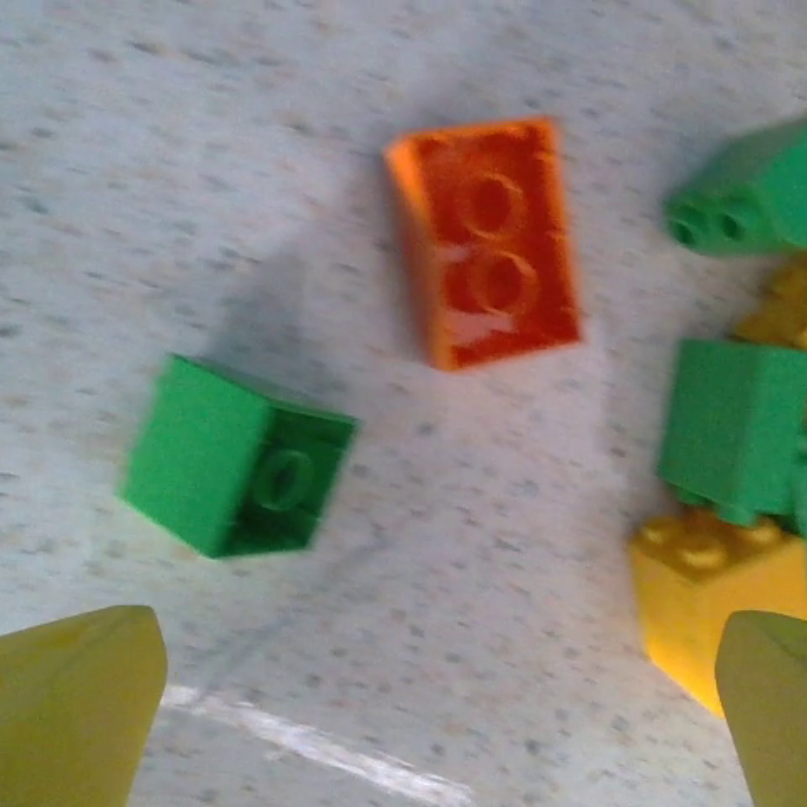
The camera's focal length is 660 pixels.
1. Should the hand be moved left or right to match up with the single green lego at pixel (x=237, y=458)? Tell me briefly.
From what I can see, left.
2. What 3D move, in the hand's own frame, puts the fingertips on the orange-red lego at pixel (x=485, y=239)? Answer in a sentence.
Move 0.9 cm right, 4.1 cm up and 6.9 cm forward.
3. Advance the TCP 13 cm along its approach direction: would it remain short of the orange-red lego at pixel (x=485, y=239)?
Nope.
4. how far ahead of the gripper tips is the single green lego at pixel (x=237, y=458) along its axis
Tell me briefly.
About 3.2 cm along the axis.
